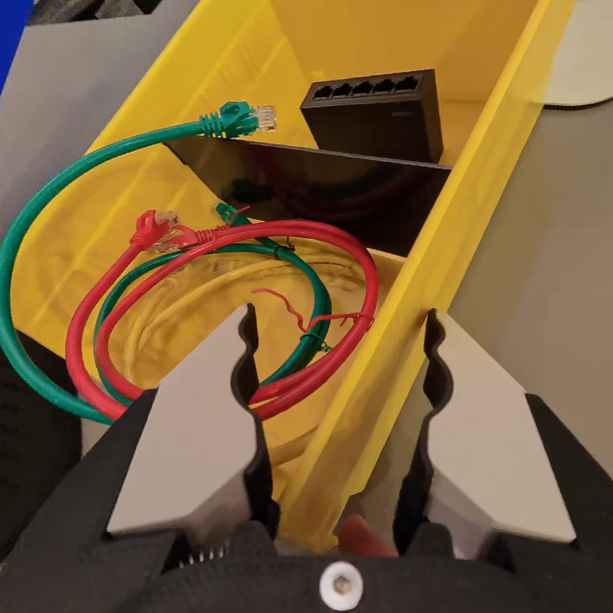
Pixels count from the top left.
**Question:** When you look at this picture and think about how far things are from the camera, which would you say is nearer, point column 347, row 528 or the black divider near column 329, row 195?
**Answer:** Point column 347, row 528.

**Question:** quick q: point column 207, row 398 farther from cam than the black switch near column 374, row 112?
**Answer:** No.

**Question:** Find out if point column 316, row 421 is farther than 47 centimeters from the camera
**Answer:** No.

